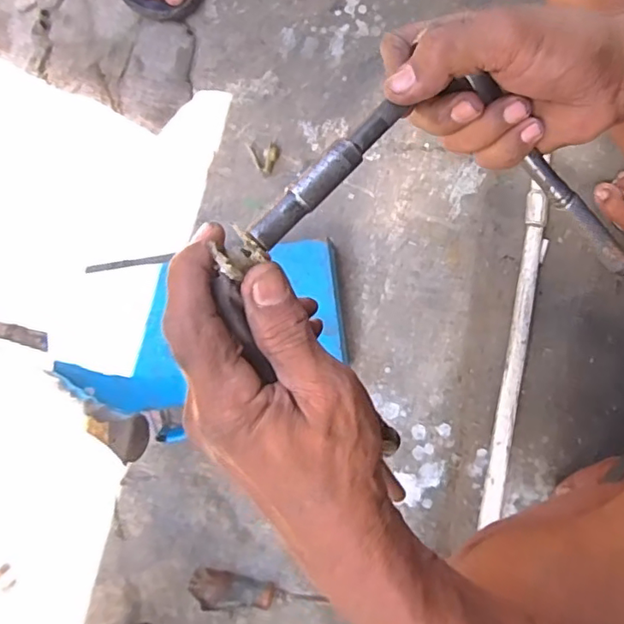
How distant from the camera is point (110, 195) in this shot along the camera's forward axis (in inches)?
27.85

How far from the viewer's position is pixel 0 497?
0.71 m

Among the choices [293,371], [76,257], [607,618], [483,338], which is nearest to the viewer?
[293,371]

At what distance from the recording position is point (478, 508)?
62.8 centimetres

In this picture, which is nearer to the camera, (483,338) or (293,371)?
(293,371)

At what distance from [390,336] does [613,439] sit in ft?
0.89

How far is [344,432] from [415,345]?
1.330ft

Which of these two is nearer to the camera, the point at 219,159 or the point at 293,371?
the point at 293,371

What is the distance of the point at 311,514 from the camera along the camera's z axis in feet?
0.87

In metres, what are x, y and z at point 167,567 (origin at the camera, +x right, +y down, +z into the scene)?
(-0.136, 0.253, 0.693)

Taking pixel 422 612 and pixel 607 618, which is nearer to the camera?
pixel 422 612

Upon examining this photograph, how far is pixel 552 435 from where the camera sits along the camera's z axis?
0.61 m

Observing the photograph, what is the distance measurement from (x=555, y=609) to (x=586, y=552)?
0.129ft

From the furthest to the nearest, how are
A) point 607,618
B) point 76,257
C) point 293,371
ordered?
point 76,257 → point 607,618 → point 293,371

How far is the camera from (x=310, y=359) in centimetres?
25.4

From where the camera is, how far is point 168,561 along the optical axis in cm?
69.4

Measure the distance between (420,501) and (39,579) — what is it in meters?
0.40

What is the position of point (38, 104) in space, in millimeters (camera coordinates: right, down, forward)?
(-329, -267, 725)

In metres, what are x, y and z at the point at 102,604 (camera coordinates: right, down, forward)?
(-0.197, 0.283, 0.699)

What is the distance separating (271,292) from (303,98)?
0.49m

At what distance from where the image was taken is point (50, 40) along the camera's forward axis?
72.6 centimetres

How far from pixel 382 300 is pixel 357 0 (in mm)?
396

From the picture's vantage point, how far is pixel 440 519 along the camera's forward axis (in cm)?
63.3
